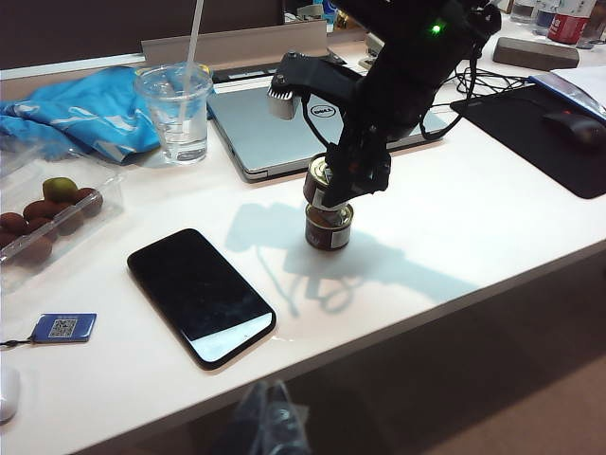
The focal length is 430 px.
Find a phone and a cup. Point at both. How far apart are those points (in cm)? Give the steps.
Phone: at (215, 312), depth ≈ 40.8 cm
Cup: at (173, 90), depth ≈ 52.9 cm
Offset across the image ≈ 26.0 cm
Depth offset = 52.9 - 40.8 = 12.1 cm
Straight-line distance = √(offset across the image² + depth offset²) = √(26.0² + 12.1²) = 28.7 cm
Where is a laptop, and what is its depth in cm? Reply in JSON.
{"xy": [270, 147], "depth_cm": 59.8}
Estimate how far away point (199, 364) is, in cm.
37.8
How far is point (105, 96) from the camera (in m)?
0.66
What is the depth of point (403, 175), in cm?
59.8
